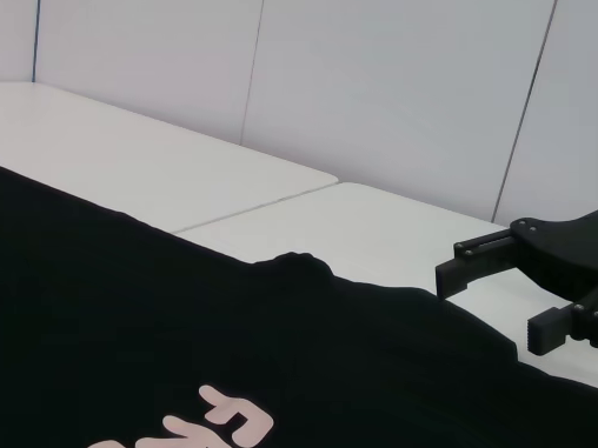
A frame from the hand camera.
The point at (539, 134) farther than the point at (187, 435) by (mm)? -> About 466 millimetres
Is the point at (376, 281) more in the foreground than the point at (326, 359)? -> No
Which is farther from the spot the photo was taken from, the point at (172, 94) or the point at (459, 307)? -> The point at (172, 94)
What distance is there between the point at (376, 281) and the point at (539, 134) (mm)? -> About 334 millimetres
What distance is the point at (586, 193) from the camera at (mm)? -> About 806 millimetres
